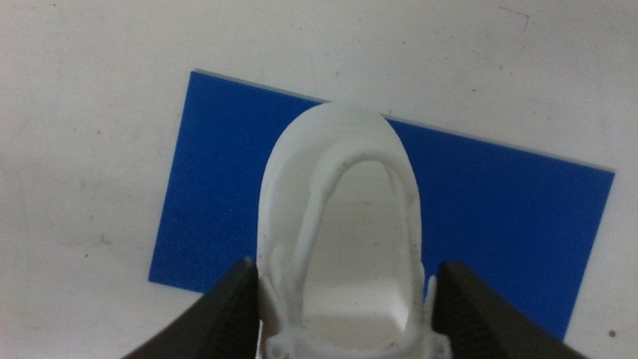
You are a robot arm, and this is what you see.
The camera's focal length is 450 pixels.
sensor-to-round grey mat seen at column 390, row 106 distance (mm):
not in this picture
mat position in the image:
column 498, row 229
